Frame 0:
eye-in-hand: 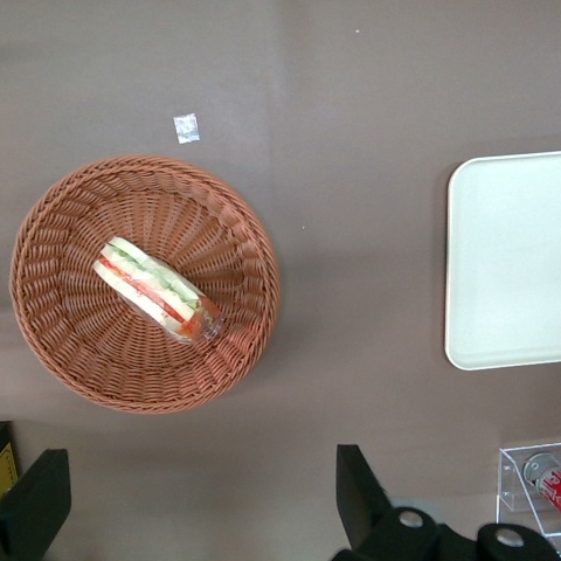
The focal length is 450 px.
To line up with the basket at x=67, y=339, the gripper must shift left.
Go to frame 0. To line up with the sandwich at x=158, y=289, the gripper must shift left.
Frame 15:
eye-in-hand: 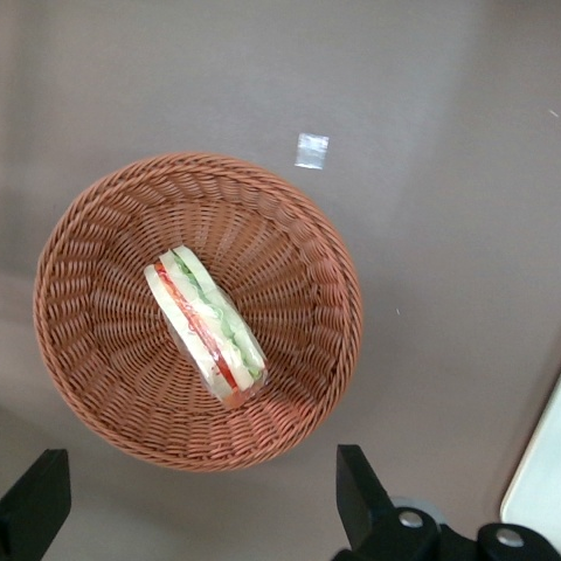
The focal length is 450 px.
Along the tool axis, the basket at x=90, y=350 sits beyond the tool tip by 11.2in.
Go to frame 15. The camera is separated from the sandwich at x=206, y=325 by 14.3in.
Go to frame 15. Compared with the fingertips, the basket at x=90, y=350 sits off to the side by 5.1in to the left.
